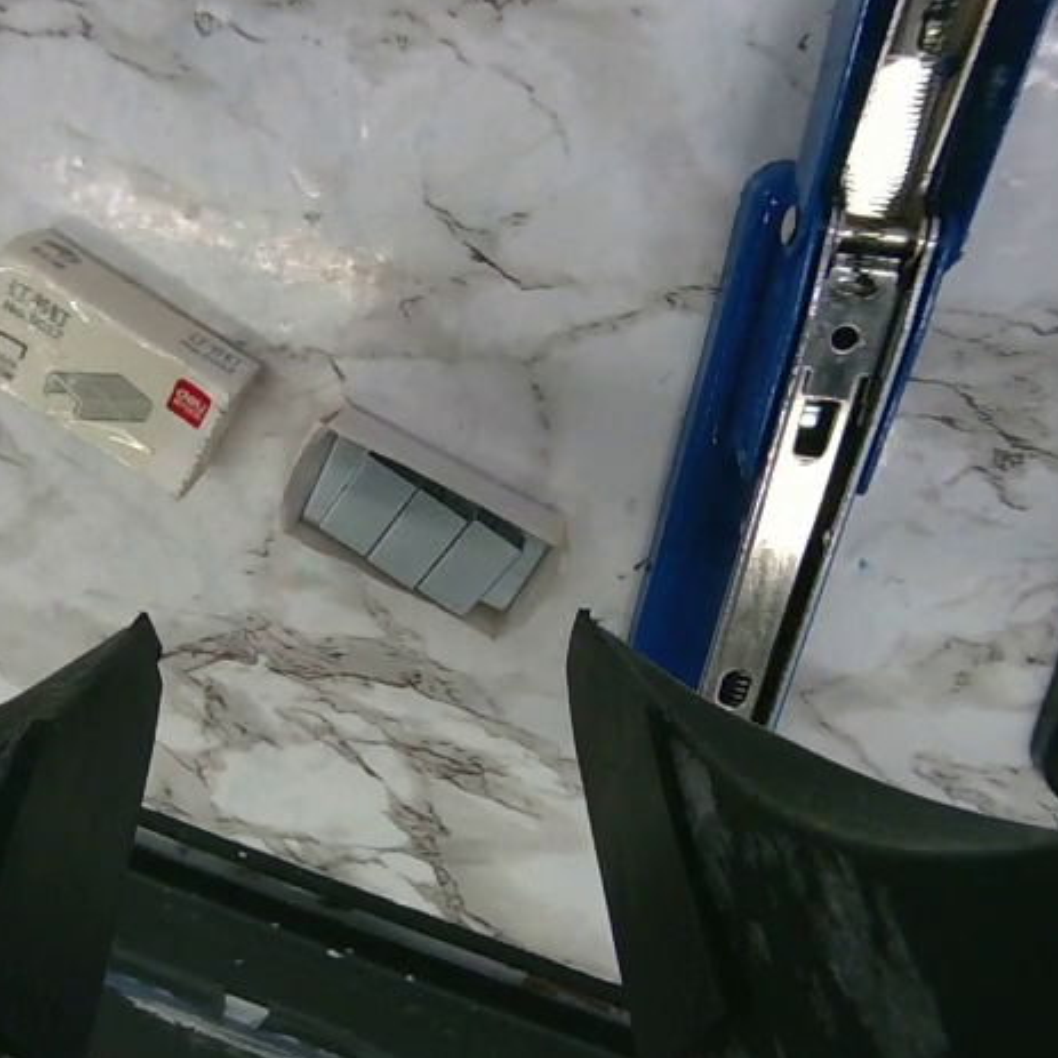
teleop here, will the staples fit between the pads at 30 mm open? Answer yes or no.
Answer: Yes.
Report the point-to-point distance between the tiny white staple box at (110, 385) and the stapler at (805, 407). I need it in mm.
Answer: 132 mm.
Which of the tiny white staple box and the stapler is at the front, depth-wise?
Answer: The stapler.
